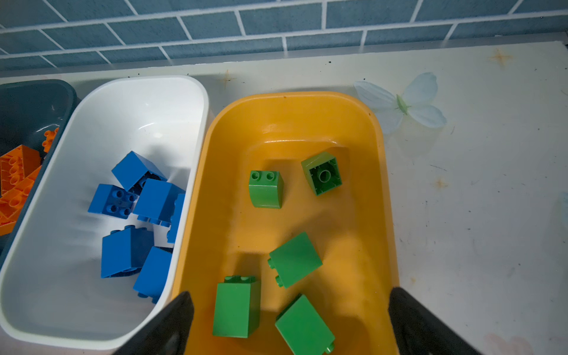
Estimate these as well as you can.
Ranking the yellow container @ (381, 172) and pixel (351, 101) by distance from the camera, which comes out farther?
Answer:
Pixel (351, 101)
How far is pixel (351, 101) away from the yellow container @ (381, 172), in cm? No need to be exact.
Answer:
About 7cm
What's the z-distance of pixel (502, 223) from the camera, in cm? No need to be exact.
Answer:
About 20cm
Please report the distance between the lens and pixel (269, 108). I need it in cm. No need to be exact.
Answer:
About 21cm
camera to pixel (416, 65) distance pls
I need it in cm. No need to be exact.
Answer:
About 28cm
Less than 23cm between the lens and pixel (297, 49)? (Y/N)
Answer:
N
